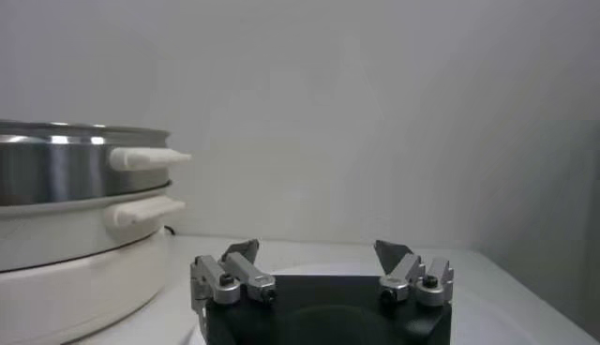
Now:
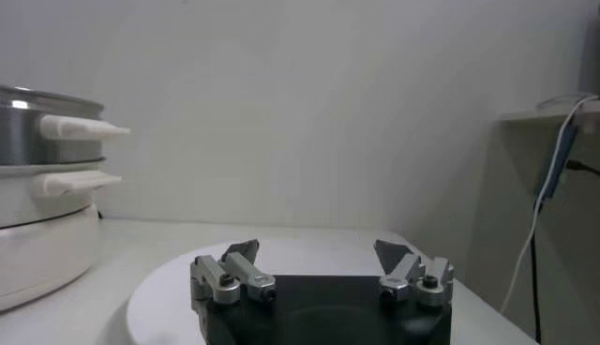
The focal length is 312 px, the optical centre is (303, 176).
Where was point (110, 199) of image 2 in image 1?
[181, 217]
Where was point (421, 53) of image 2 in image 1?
[500, 46]
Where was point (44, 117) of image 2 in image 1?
[114, 150]
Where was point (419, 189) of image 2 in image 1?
[505, 201]
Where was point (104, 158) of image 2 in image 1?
[171, 183]
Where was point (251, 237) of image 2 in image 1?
[315, 257]
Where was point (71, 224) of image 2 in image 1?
[142, 250]
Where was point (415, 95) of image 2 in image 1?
[495, 93]
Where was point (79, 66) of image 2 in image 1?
[153, 95]
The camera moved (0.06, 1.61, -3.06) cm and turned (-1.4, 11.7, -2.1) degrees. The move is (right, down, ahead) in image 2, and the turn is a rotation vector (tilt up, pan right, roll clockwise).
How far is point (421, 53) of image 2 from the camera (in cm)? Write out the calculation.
In image 1: (500, 46)
Lens distortion: small
Corrected for the turn = (500, 46) rotated by (1.4, -11.7, 2.1) degrees = (426, 56)
Shift in x = 426 − 421 = 5 px, too small to triangulate
Depth ≈ 68.1 cm
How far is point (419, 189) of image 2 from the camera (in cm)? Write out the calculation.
In image 1: (505, 201)
Lens distortion: small
Corrected for the turn = (505, 201) rotated by (1.4, -11.7, 2.1) degrees = (423, 197)
Shift in y = 197 − 189 = 8 px, too small to triangulate
Depth ≈ 72.3 cm
